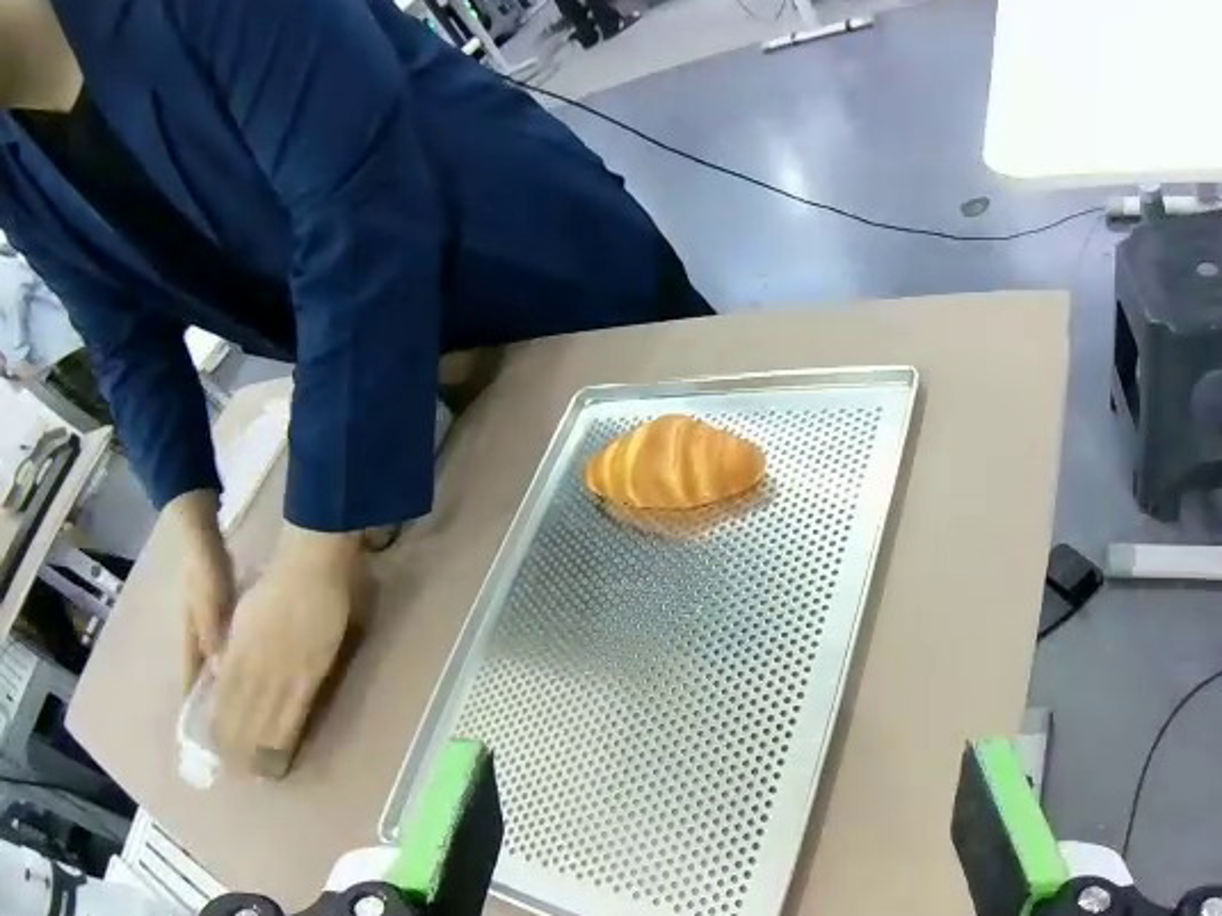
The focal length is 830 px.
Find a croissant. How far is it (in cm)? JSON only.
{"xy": [668, 462], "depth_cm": 55.9}
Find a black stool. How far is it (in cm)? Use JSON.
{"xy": [1200, 357], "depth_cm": 106.3}
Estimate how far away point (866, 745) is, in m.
0.434
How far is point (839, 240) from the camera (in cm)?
216.7
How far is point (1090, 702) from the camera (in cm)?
122.3
